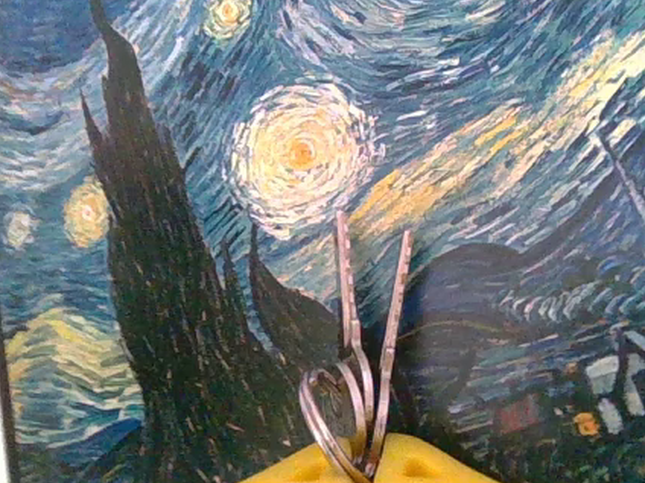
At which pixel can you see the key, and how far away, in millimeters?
[394,321], 102 millimeters

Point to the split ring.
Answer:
[329,407]

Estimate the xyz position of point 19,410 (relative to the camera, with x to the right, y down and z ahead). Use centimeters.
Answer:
(-6.8, 3.8, 13.6)

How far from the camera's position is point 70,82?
0.490 feet

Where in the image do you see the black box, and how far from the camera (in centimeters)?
[559,111], 9.8 centimeters

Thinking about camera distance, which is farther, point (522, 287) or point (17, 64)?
point (17, 64)

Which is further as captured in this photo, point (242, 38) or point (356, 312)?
point (242, 38)

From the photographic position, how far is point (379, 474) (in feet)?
0.253

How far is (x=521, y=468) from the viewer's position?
0.298 feet

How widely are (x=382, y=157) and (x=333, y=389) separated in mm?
43

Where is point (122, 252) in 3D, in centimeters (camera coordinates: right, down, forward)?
(-4.4, 0.3, 13.3)

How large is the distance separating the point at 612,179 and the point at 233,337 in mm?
74

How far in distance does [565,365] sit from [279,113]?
72 millimetres

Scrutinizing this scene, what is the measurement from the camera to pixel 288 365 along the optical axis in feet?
0.364

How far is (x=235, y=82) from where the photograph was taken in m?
0.128

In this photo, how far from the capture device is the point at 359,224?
0.110 m

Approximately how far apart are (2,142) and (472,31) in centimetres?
12.0

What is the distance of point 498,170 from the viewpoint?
0.331 feet

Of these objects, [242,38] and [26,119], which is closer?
[242,38]

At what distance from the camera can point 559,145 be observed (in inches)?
3.84
